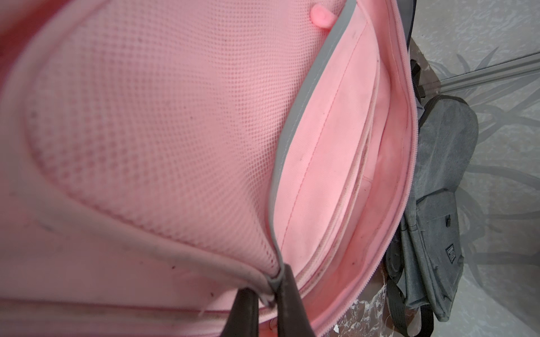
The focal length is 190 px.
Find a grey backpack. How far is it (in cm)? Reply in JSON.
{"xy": [424, 257], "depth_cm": 36.4}
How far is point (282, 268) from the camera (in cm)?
8.7
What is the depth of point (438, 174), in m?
0.470
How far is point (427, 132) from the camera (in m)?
0.376
